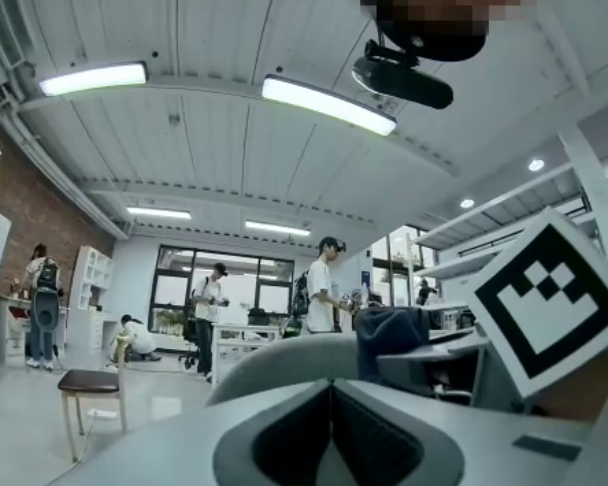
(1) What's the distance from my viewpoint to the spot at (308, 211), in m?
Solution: 3.853 m
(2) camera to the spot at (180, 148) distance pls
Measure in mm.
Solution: 2523 mm
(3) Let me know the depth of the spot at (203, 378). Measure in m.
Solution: 2.492 m
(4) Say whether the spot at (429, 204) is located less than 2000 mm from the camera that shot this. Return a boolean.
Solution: false
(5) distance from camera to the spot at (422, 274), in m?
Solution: 2.173 m
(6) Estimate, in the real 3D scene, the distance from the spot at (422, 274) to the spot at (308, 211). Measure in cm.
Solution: 232.6 cm
